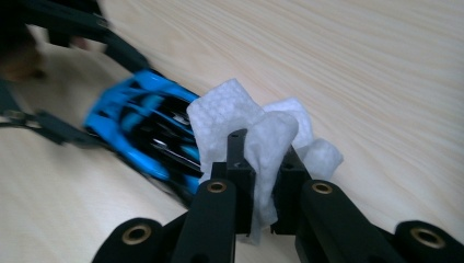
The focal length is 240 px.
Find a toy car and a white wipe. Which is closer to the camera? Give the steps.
Toy car: at (137, 117), depth ≈ 15.8 cm
White wipe: at (224, 112), depth ≈ 8.6 cm
Depths: 8.6 < 15.8
Closer to the camera: white wipe
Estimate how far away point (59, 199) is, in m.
0.159
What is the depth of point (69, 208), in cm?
15.6
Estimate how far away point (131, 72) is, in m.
0.202
